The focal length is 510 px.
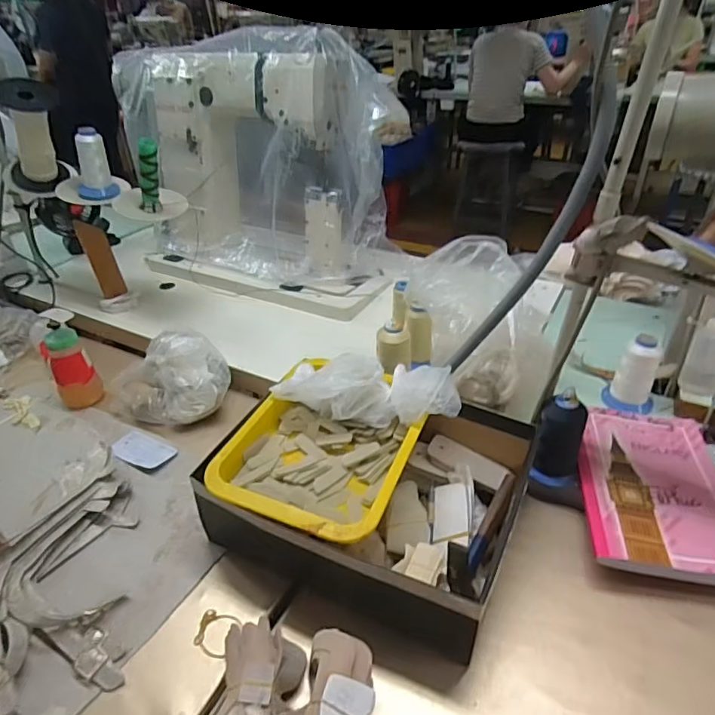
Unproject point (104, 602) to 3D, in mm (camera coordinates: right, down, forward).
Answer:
(-270, 262, 547)

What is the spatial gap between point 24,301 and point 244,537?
2.760 feet

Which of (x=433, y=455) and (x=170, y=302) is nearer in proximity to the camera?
(x=433, y=455)

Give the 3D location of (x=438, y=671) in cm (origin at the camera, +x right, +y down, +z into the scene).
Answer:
(7.9, 30.5, 49.8)

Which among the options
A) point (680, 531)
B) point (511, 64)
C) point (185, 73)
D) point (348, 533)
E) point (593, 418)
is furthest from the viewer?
point (511, 64)

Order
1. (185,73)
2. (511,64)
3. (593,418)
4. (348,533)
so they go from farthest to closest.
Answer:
(511,64) > (185,73) > (593,418) > (348,533)

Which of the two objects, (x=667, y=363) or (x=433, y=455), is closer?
(x=433, y=455)

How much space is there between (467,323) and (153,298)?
0.656 meters

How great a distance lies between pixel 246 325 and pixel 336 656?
24.41 inches

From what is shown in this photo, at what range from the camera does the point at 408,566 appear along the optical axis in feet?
1.664

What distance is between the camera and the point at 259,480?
1.881 ft

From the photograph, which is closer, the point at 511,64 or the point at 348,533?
the point at 348,533

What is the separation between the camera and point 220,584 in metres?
0.572

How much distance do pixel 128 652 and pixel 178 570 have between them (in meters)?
0.093

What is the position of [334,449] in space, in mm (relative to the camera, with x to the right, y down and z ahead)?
(-27, 109, 612)

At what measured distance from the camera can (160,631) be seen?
0.531m

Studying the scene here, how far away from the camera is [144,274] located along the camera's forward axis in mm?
1117

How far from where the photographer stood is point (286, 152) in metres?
0.969

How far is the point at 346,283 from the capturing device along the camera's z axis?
1043 millimetres

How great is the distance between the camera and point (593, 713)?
0.458 metres

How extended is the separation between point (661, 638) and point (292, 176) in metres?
0.876

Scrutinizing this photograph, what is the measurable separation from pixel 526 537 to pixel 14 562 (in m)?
0.580

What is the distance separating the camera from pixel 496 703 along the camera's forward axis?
47.2cm
